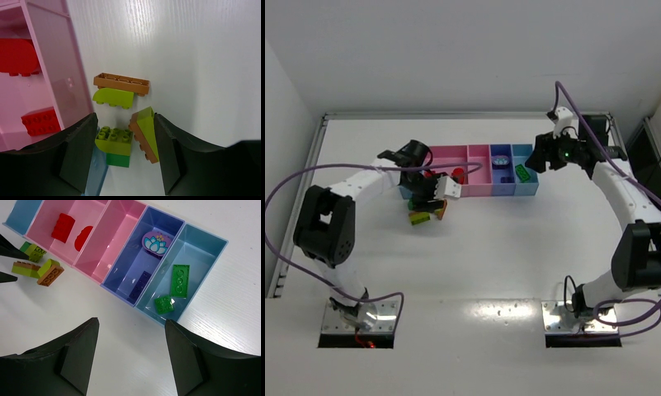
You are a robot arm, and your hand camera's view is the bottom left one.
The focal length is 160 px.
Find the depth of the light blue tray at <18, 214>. approx. 0.384 m
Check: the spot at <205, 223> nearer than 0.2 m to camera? no
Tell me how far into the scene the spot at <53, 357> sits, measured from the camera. approx. 0.067 m
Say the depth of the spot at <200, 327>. approx. 0.309 m
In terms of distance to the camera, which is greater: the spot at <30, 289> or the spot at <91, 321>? the spot at <30, 289>
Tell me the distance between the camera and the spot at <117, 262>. approx. 0.295 m
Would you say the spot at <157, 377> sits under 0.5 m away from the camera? yes
